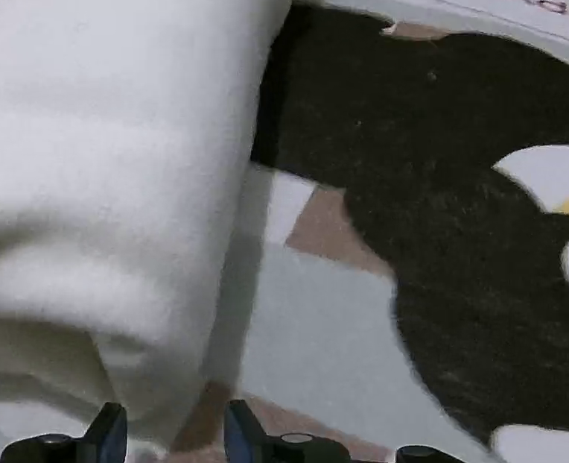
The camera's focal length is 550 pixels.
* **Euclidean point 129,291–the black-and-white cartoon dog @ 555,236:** 18 centimeters
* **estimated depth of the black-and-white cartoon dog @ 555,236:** 22 centimeters
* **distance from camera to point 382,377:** 19 centimeters
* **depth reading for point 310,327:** 20 centimeters
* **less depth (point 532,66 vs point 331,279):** Point 331,279
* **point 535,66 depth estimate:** 31 centimeters
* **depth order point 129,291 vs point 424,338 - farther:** Point 424,338
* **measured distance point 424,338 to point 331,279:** 4 centimeters
